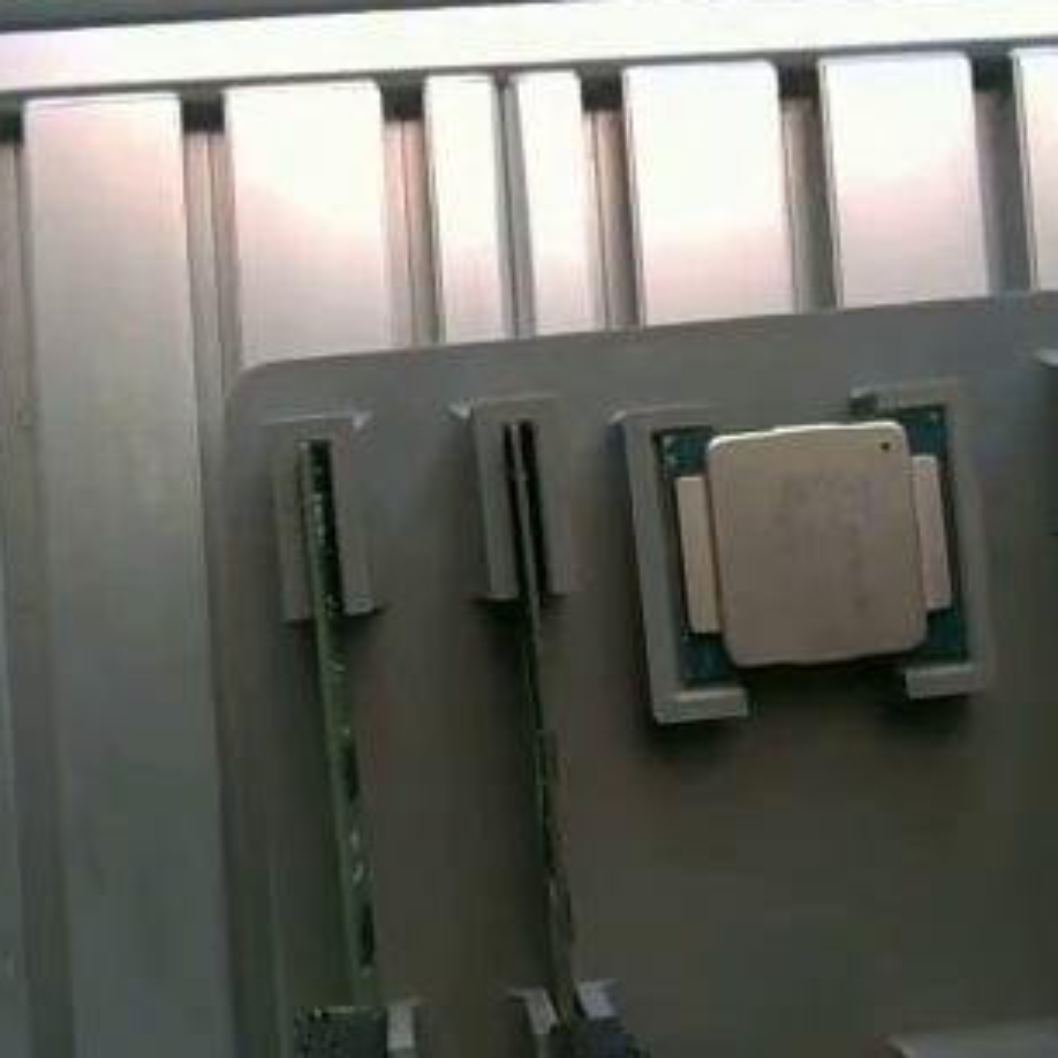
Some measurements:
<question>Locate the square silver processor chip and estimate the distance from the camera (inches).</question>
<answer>(821,548), 9.8 inches</answer>
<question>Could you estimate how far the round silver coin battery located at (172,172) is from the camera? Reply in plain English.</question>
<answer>There isn't a round silver coin battery in this view.</answer>
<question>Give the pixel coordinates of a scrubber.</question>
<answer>I can't find the scrubber in this picture.</answer>
